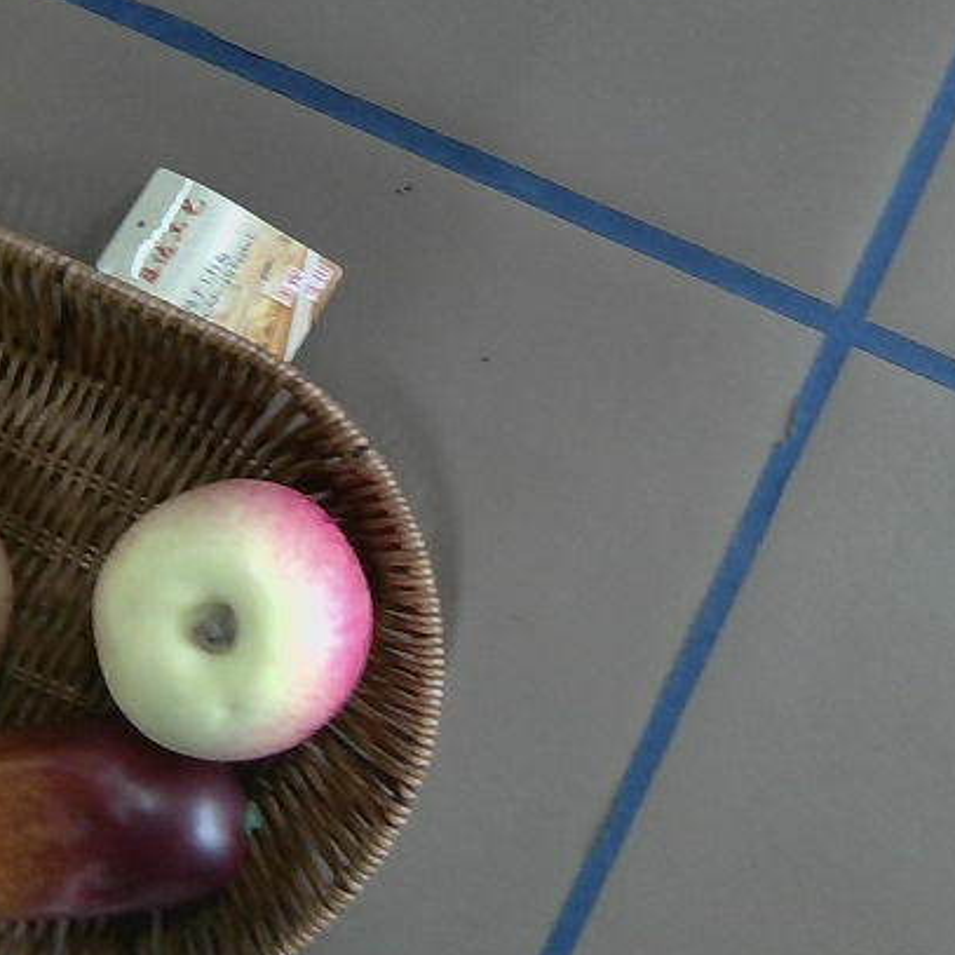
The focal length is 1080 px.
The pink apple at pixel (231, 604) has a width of 7.7 centimeters.
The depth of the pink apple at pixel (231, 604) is 29.6 centimeters.
